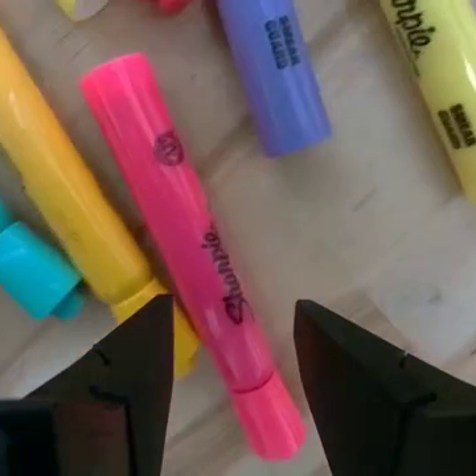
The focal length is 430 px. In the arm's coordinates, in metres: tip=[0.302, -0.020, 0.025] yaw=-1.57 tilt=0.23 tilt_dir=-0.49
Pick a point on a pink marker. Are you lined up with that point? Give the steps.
Pink marker: at (196, 245)
Spot straight below the gripper: (236, 310)
Offset right in the picture ≈ -0.011 m
Offset up in the picture ≈ 0.018 m
Picture right, in the arm's axes = (cos(yaw), sin(yaw)) = (cos(-1.57), sin(-1.57)) = (0.001, -1.000)
Picture up, in the arm's axes = (-sin(yaw), cos(yaw)) = (1.000, 0.001)
Move = offset right × picture right + offset up × picture up = -0.011 × (0.001, -1.000) + 0.018 × (1.000, 0.001) = (0.018, 0.011) m
Goal = tip + move = (0.302, -0.020) + (0.018, 0.011) = (0.320, -0.009) m
Distance to move = √(0.018² + 0.011²) = 0.021 m
Lined up (within 0.02 m)? 0.021 ≥ 0.02, so no
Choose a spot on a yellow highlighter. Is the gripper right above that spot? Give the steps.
Yellow highlighter: at (39, 172)
Spot straight below the gripper: (236, 310)
Offset right in the picture ≈ -0.050 m
Offset up in the picture ≈ 0.036 m
Picture right, in the arm's axes = (cos(yaw), sin(yaw)) = (cos(-1.57), sin(-1.57)) = (0.001, -1.000)
Picture up, in the arm's axes = (-sin(yaw), cos(yaw)) = (1.000, 0.001)
Move = offset right × picture right + offset up × picture up = -0.050 × (0.001, -1.000) + 0.036 × (1.000, 0.001) = (0.036, 0.050) m
Goal = tip + move = (0.302, -0.020) + (0.036, 0.050) = (0.338, 0.030) m
Distance to move = √(0.036² + 0.050²) = 0.062 m
Lined up (within 0.02 m)? 0.062 ≥ 0.02, so no
